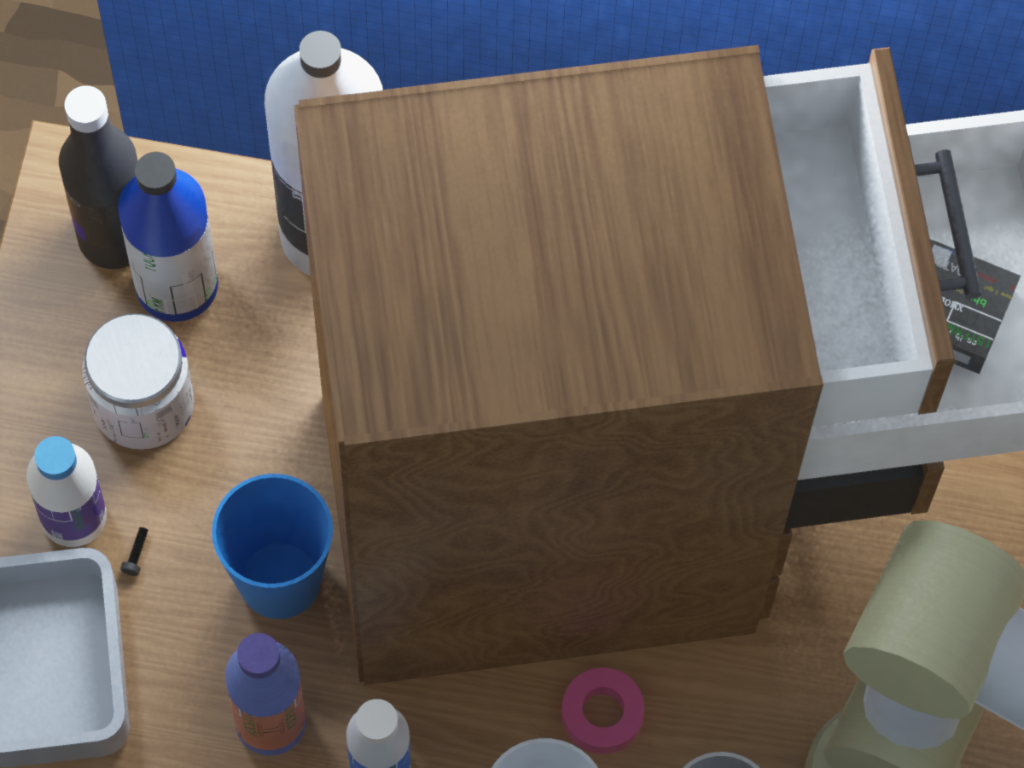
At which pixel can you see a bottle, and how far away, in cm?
(66, 492), 248.5 cm

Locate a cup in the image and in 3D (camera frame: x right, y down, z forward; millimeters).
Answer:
(274, 543), at (-184, 123, 2575)

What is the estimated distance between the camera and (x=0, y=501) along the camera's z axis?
8.501 feet

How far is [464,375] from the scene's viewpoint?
2.090m

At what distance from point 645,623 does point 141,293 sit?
483mm

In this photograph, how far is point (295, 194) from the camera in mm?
2534

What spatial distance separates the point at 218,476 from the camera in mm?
2602

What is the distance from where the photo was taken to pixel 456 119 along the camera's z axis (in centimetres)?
215.7

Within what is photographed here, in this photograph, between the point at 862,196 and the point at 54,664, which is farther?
the point at 54,664

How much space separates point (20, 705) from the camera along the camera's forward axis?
252.6 cm

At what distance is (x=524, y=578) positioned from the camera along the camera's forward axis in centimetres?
236.0

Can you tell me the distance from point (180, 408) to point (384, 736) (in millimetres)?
337

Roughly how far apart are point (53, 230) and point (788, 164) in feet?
2.291

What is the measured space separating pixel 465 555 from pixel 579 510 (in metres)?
0.099

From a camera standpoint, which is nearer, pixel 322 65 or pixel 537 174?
pixel 537 174

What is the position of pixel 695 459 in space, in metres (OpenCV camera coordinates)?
(0.120, 0.049, 2.184)

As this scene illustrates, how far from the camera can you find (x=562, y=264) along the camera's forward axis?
6.954ft

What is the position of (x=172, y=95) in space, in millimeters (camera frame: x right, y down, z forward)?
(-316, -269, 3101)
